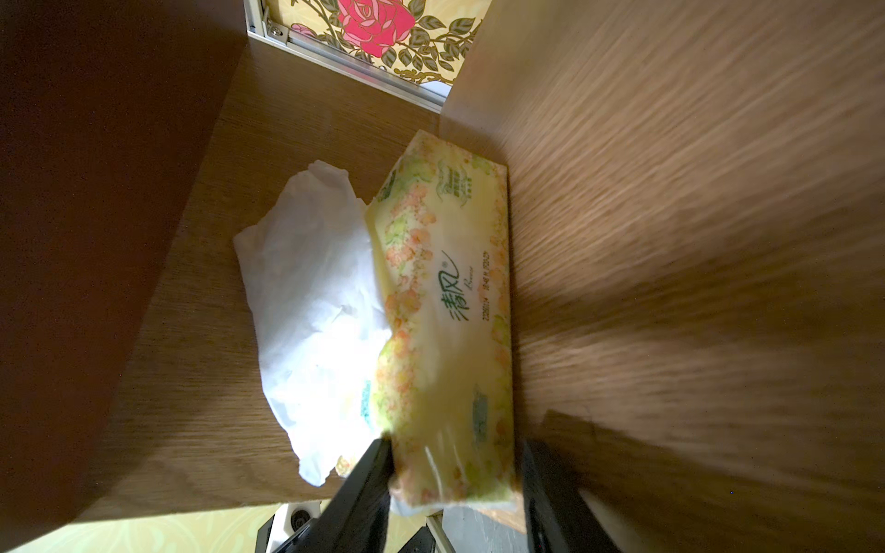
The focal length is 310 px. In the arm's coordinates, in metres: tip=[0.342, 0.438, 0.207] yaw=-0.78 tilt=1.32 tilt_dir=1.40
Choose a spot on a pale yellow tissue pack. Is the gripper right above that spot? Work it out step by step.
Pale yellow tissue pack: pixel (445, 297)
Spot straight below the gripper: (453, 455)
Offset right in the image ≈ 0.004 m
Offset up in the image ≈ 0.045 m
Image right, in the arm's axes = (cos(yaw), sin(yaw)) = (cos(-0.78), sin(-0.78)) = (0.711, -0.703)
Image up, in the arm's axes = (-sin(yaw), cos(yaw)) = (0.703, 0.711)
Move = offset right × image right + offset up × image up = 0.004 × (0.711, -0.703) + 0.045 × (0.703, 0.711) = (0.034, 0.029) m
New position = tip + move = (0.342, 0.438) + (0.034, 0.029) = (0.376, 0.467) m
Length of the move = √(0.034² + 0.029²) = 0.045 m
Lined up (within 0.02 m)? 0.045 ≥ 0.02, so no
